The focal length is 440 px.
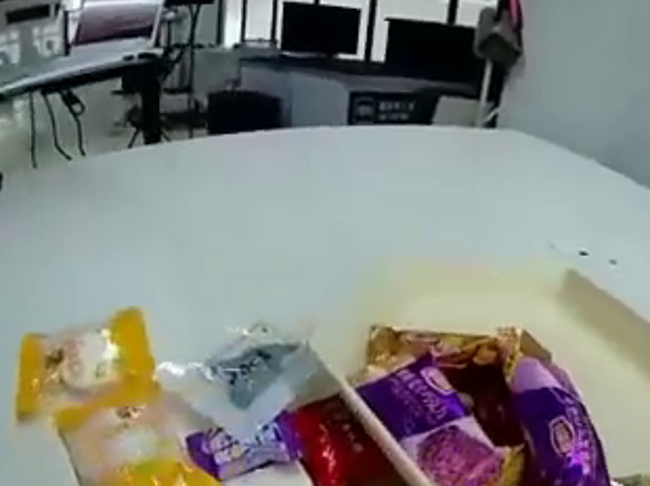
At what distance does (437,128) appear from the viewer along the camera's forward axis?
2.762 ft

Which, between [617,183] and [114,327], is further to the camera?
[617,183]

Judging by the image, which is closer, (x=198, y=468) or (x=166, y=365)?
(x=198, y=468)

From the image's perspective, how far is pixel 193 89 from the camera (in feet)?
13.836

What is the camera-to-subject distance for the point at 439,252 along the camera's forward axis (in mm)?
343

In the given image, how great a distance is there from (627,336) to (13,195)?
0.571 meters

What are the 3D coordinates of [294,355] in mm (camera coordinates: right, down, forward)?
(-14, 52, 202)

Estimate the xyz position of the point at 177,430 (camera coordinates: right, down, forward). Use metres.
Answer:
(-0.056, 0.069, 0.149)

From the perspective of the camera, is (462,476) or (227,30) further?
(227,30)

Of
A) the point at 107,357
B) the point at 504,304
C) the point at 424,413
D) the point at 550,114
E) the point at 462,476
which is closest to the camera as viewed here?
the point at 462,476

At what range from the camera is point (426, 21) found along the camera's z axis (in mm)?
3171

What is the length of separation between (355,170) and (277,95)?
2.127 meters

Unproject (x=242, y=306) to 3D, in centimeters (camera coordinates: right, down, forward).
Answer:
(-4.8, 3.7, 25.3)

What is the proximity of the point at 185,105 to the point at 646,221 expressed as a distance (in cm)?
421.4

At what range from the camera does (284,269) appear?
297 mm

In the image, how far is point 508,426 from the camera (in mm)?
150

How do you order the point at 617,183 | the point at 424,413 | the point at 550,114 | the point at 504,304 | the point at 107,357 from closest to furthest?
the point at 424,413
the point at 107,357
the point at 504,304
the point at 617,183
the point at 550,114

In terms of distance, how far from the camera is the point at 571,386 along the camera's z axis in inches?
5.91

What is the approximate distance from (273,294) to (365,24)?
4319mm

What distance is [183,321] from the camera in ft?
0.771

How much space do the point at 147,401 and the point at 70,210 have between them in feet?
0.932

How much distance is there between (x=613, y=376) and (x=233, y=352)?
214mm

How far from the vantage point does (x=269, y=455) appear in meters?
0.151
